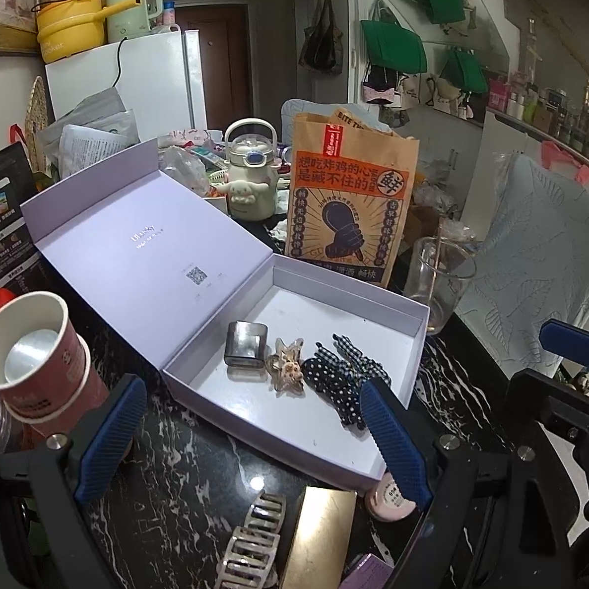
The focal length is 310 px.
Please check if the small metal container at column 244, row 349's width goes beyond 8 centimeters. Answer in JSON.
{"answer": false}
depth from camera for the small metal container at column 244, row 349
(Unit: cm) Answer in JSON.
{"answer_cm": 32.3}
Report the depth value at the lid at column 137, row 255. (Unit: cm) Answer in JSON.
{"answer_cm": 33.5}
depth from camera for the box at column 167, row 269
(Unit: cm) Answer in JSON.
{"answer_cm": 33.9}
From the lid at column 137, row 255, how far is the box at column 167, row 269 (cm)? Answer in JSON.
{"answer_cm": 4.0}
